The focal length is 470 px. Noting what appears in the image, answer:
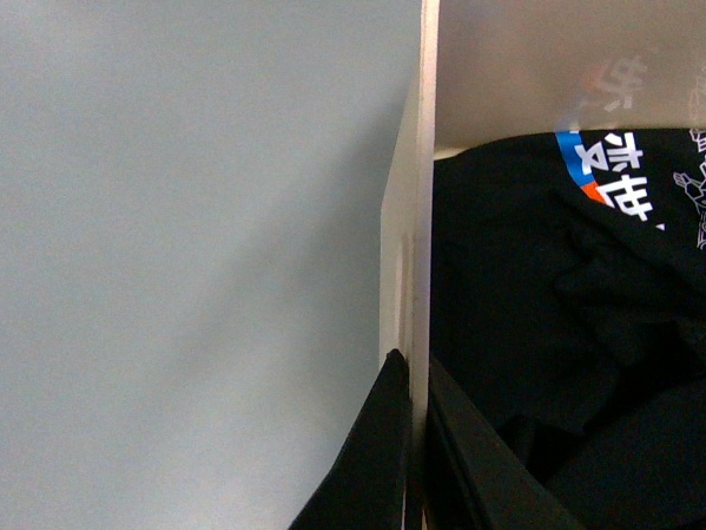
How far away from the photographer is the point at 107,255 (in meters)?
0.368

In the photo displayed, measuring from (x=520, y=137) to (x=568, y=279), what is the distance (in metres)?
0.087

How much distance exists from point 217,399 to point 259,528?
3.84 inches

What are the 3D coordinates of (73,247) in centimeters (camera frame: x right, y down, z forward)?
(-21.9, -1.4, 36.9)

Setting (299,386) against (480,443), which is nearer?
(480,443)

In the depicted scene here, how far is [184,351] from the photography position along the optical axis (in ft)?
1.166

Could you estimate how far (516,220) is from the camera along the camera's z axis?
278mm

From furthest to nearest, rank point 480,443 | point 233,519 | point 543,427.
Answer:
1. point 233,519
2. point 543,427
3. point 480,443

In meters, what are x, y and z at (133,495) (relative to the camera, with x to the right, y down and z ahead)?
(-0.161, 0.169, 0.339)

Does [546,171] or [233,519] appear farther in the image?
[233,519]

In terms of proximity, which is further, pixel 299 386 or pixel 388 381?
pixel 299 386

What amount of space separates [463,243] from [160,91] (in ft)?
0.920

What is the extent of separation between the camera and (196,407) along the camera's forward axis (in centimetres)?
34.8

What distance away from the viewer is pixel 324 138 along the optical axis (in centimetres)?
38.2

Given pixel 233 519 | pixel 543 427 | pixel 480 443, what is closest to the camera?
pixel 480 443

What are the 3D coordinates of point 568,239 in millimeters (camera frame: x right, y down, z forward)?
(127, -15, 276)

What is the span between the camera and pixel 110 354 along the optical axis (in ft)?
1.167

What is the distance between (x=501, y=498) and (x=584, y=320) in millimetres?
229

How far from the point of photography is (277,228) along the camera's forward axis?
37.0cm

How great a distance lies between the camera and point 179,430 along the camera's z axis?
0.346 metres

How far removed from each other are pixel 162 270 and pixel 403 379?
1.059 feet

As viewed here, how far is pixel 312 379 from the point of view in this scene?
35.1cm
